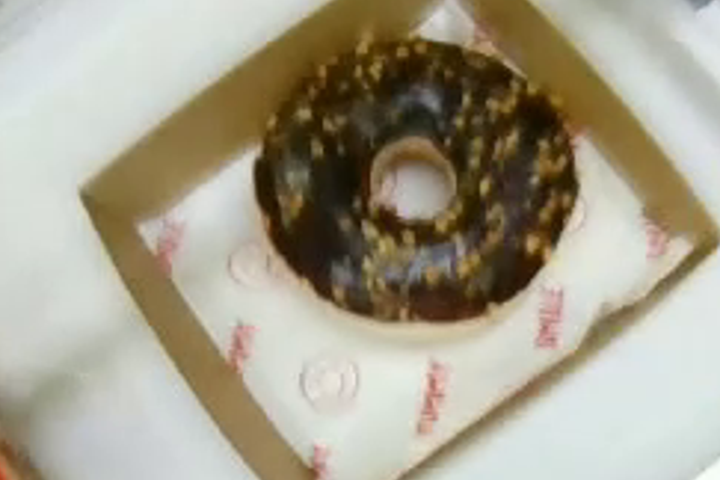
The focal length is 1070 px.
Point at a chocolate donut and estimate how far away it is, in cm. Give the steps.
Location: (395, 102)
Edge pixels: (256, 180), (576, 180)
Size in pixels = 576 - 256 = 320 px
Actual size: about 9.2 cm
Depth = focal length * actual size / size in pixels = 1070 * 9.2 / 320 = 30.8 cm
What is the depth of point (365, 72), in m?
0.305
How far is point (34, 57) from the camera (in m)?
0.363
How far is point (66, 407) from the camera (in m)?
0.339
